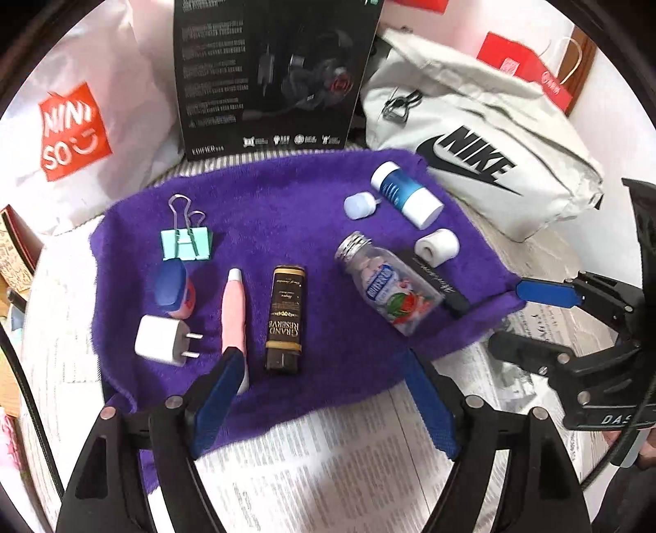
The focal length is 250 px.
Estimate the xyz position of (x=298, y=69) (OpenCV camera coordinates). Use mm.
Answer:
(-27, -228, 194)

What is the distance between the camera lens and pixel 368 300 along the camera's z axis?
0.592ft

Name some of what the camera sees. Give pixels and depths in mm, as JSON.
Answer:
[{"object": "headset box", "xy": [271, 78], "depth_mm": 196}]

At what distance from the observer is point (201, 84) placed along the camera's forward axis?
0.17m

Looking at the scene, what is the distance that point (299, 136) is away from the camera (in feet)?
0.90

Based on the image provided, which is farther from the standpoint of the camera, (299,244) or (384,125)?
(384,125)

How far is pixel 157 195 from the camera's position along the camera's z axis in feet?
0.59

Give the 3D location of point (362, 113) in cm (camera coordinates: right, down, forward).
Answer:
(5.2, -23.3, 28.3)

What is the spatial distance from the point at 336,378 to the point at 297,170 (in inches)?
7.54

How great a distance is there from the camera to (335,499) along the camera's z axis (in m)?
0.12

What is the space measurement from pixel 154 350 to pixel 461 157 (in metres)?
0.35

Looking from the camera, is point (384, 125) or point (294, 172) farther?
point (384, 125)

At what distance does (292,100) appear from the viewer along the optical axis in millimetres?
228

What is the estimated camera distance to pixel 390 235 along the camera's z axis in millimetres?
230

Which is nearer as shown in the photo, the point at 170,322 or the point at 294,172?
the point at 170,322

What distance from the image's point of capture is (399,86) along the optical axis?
23.1cm

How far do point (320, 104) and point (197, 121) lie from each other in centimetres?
14.4

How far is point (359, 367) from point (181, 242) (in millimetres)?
165
